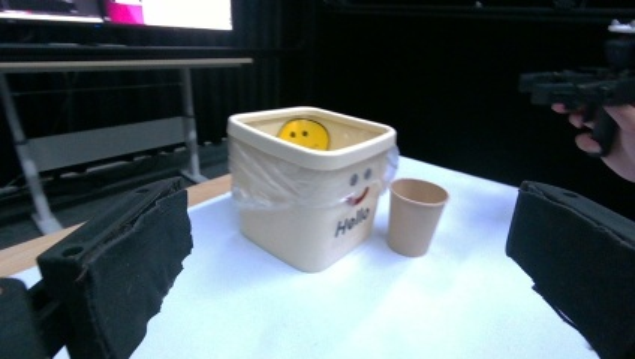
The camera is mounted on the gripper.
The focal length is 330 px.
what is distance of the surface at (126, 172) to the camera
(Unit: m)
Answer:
2.052 m
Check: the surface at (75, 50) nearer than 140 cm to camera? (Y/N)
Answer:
Y
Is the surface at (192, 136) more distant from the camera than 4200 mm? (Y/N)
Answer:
N
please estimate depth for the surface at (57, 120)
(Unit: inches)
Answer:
65.9 in
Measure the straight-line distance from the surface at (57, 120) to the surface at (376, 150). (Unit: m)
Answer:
1.952 m
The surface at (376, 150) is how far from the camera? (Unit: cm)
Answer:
36.1 cm
